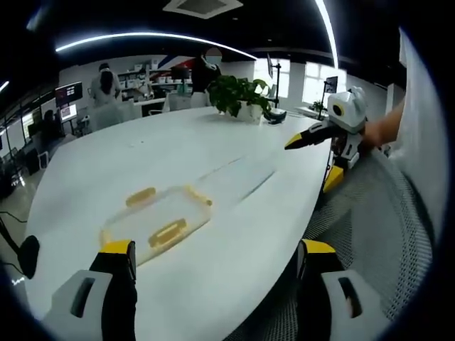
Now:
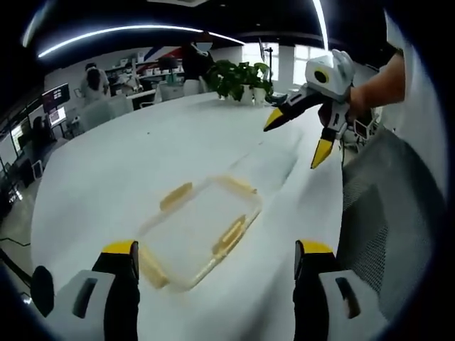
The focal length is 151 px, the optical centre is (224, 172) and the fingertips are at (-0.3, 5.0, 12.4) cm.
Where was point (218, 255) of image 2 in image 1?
[155, 248]
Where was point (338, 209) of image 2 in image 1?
[298, 230]
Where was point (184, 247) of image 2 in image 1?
[135, 238]
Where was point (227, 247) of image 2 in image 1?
[165, 243]
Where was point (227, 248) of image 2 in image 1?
[164, 244]
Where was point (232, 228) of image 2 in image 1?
[168, 228]
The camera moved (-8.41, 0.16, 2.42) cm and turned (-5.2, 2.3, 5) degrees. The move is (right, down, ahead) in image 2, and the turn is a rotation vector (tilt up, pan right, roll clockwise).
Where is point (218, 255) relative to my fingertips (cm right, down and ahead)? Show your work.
In image 1: (155, 248)
Lens distortion: too large to triangulate
Depth ~ 15.2 cm
Right of the camera ~ -0.6 cm
Down from the camera ~ 9.4 cm
Offset = (right, down, depth) - fingertips = (-0.6, 9.4, 15.2) - (-0.3, 5.0, 12.4) = (-0.3, 4.4, 2.8) cm
Between the fingers? no
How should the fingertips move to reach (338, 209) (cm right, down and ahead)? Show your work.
In image 1: (298, 230)
Lens distortion: too large to triangulate
Depth ~ 20.8 cm
Right of the camera ~ 20.8 cm
Down from the camera ~ 6.8 cm
Offset = (right, down, depth) - fingertips = (20.8, 6.8, 20.8) - (-0.3, 5.0, 12.4) = (21.1, 1.8, 8.4) cm
Between the fingers? no
